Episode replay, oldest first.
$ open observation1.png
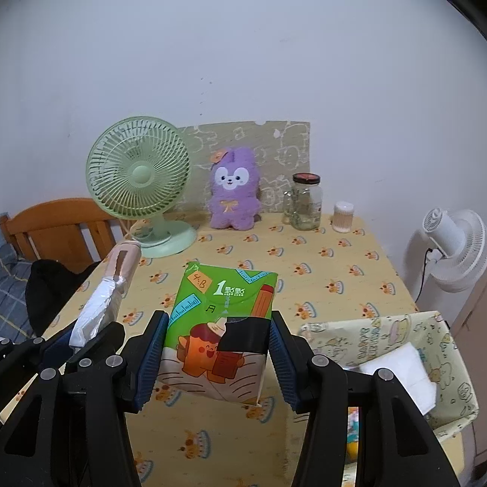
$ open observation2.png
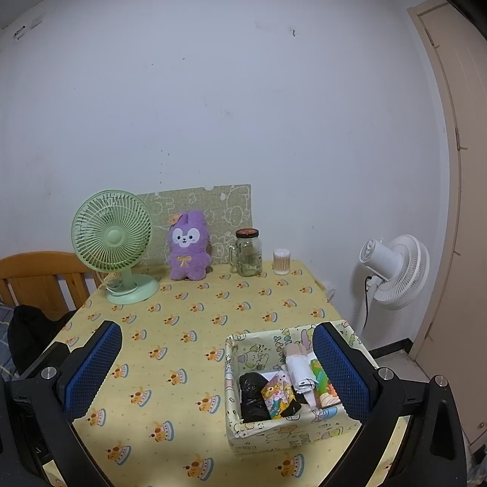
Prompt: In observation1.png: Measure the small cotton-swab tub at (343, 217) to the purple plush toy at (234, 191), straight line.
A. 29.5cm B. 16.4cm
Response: A

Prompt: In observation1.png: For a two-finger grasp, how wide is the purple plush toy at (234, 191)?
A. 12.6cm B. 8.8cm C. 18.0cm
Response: A

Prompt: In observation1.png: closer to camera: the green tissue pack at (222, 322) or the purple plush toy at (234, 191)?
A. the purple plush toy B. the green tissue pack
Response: B

